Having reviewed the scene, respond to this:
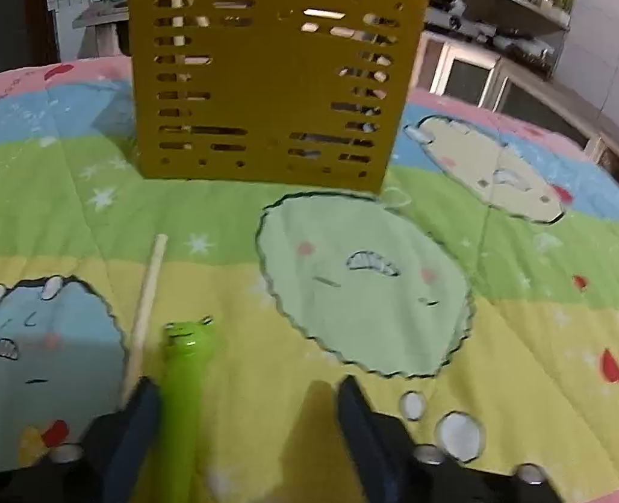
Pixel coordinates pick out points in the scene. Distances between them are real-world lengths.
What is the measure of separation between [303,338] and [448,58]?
1419 mm

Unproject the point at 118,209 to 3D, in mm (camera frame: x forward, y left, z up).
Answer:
(181, 102, 25)

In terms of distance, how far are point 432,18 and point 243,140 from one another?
4.366ft

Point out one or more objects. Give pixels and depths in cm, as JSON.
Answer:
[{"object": "thin pale chopstick", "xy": [141, 323], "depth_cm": 13.4}, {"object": "shiny green frog-handled utensil", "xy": [180, 406], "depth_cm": 11.0}, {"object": "flat-sided yellow holder", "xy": [275, 76], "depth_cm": 17.9}]

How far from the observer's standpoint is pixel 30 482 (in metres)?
0.05

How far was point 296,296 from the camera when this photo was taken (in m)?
0.16

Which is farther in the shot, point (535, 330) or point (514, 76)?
point (514, 76)

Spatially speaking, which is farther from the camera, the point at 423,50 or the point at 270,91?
the point at 423,50

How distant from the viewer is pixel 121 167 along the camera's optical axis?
207mm

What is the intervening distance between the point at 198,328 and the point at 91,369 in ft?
0.15

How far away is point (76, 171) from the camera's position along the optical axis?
0.651 ft

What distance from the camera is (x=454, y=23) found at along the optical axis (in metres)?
1.17

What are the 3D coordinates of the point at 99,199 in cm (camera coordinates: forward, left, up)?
(18.3, 11.6, 3.2)

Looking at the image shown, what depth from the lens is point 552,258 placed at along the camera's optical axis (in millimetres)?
218

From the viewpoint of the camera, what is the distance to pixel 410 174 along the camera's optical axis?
25.4 cm

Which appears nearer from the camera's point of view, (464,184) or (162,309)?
(162,309)

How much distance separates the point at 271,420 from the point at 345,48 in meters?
0.17

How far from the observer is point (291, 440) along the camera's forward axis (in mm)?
116
